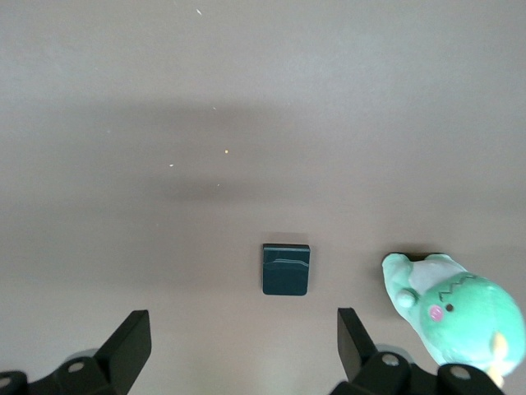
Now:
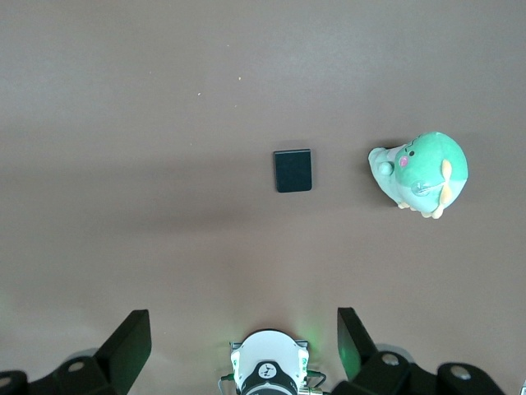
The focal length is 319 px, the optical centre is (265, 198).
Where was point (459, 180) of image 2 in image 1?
[514, 360]
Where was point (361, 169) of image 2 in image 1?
[371, 274]
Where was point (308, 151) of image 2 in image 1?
[307, 249]
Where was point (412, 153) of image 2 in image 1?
[449, 307]
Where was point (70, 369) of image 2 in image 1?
on the gripper
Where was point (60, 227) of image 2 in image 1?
out of view
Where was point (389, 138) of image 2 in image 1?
[412, 243]
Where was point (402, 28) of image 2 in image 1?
[448, 111]
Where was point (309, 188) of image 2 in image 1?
[303, 292]
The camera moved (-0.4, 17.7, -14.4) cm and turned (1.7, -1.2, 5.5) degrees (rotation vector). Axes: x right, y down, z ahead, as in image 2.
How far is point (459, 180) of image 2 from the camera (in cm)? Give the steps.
Same point in image 1: (514, 360)
Lens distortion: small
Without the rotation = (514, 360) rotated by (-1.7, 1.2, -5.5) degrees = (544, 349)
Parallax in y = 349 - 180 = 169 px
Pixels from centre = 349 - 198 = 151 px
Depth = (focal length * move down - pixels from centre * move ahead) / parallax = (319 * 17.7 - 151 * (-14.4)) / 169 = (5646.3 - (-2174.4)) / 169 = 7820.7 / 169 = 46.3 cm
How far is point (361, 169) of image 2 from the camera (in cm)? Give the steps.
Same point in image 1: (371, 274)
Lens distortion: small
Without the rotation = (371, 274) rotated by (-1.7, 1.2, -5.5) degrees = (387, 274)
Parallax in y = 274 - 169 = 105 px
Pixels from centre = 274 - 198 = 76 px
Depth = (focal length * move down - pixels from centre * move ahead) / parallax = (319 * 17.7 - 76 * (-14.4)) / 105 = (5646.3 - (-1094.4)) / 105 = 6740.7 / 105 = 64.2 cm
